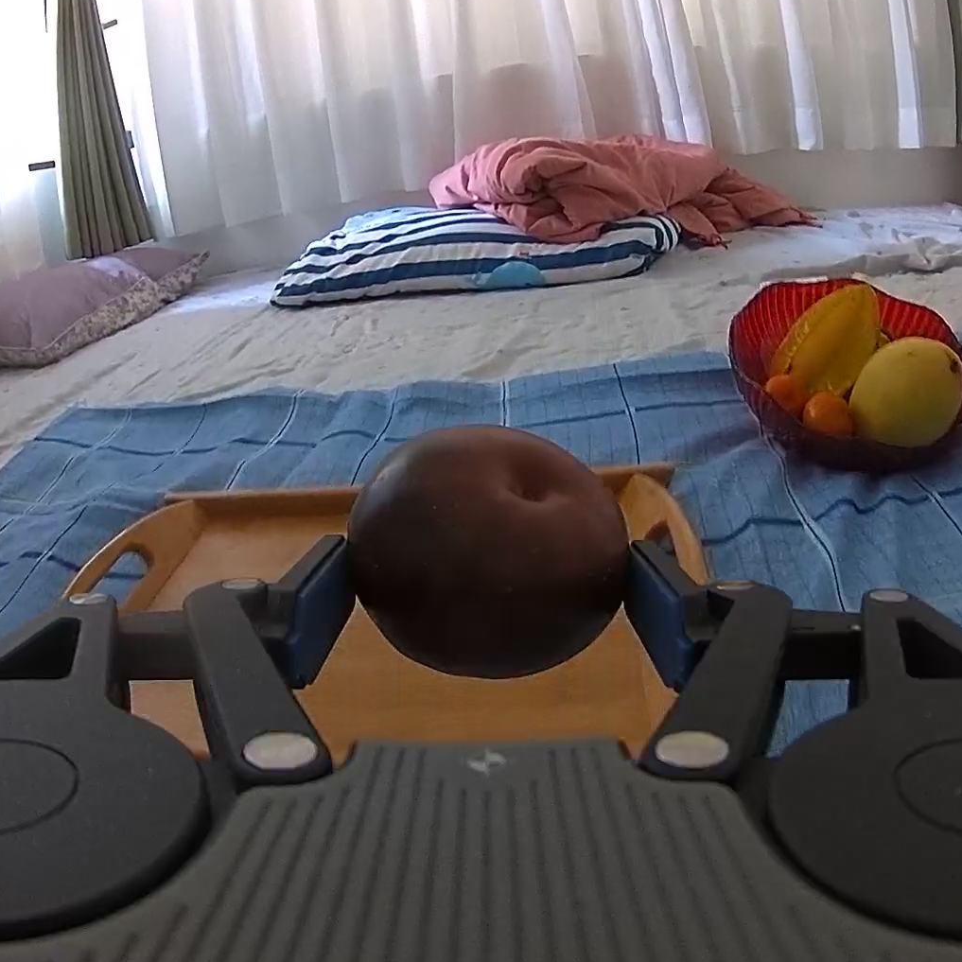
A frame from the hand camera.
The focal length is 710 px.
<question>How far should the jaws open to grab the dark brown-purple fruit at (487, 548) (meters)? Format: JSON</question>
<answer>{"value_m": 0.051}</answer>
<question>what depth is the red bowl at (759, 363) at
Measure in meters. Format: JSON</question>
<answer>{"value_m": 0.533}</answer>
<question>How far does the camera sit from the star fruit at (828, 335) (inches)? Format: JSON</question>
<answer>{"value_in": 19.5}</answer>
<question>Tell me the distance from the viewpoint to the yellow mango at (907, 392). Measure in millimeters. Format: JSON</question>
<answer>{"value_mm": 414}</answer>
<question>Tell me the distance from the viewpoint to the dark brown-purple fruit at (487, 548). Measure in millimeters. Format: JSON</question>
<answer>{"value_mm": 116}</answer>
